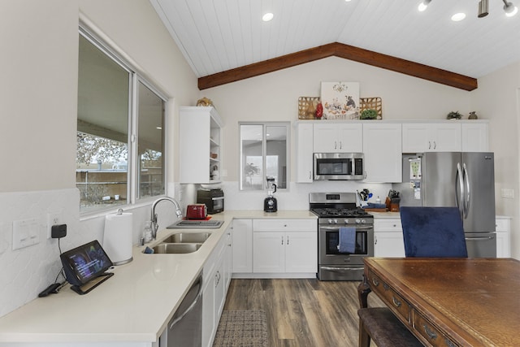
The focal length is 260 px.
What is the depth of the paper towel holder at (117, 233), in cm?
155.3
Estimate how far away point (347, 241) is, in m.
3.404
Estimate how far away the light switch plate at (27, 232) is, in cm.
102.7
